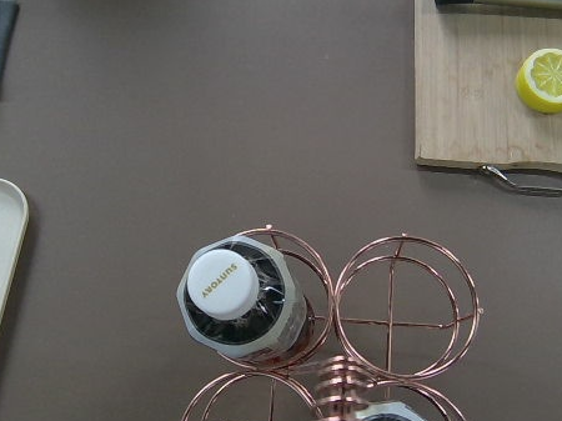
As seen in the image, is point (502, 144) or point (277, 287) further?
point (502, 144)

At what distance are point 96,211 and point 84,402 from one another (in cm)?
16.8

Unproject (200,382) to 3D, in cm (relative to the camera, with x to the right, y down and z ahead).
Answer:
(-6.8, 14.6, 48.6)

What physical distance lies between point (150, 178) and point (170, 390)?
194 mm

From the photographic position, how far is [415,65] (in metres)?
0.593

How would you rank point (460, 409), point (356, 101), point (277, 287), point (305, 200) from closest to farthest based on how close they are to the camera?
1. point (277, 287)
2. point (460, 409)
3. point (305, 200)
4. point (356, 101)

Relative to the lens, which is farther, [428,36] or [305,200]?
[428,36]

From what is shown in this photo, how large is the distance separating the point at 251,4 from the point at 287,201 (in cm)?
21.8

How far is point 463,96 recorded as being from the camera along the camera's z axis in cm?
56.9

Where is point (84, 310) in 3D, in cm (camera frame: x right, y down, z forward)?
(-17.1, 8.7, 50.3)

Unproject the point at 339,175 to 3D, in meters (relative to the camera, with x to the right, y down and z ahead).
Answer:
(0.055, -0.033, 0.551)

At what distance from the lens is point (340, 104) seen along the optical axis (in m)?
0.576

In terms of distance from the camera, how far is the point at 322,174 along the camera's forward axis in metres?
0.551

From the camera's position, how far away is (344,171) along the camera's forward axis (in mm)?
553

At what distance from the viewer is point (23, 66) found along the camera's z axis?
578 mm

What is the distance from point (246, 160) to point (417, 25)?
0.738 feet

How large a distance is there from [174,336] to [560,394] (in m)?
0.337

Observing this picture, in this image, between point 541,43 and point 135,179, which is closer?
point 135,179

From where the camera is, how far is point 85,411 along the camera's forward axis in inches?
18.72

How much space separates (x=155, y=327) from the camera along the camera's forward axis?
1.640 ft

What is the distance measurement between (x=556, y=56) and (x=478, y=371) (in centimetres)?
31.1

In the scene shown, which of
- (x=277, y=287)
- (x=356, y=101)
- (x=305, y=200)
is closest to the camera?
(x=277, y=287)

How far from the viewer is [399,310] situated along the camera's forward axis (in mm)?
511
